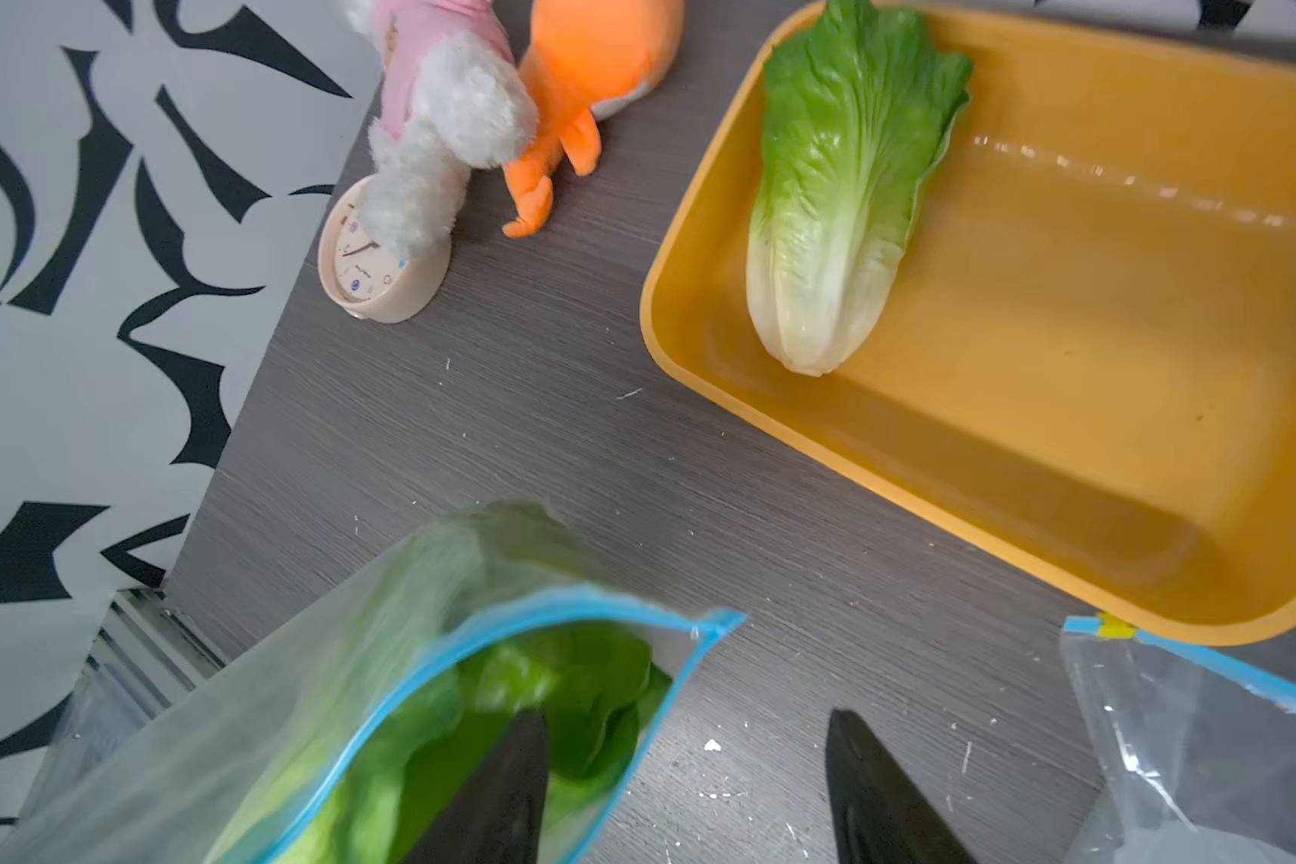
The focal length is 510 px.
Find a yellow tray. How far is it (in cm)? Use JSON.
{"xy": [1104, 379], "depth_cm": 29.3}
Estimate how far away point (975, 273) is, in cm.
32.4
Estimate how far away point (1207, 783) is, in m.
0.256
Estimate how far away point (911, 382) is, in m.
0.328
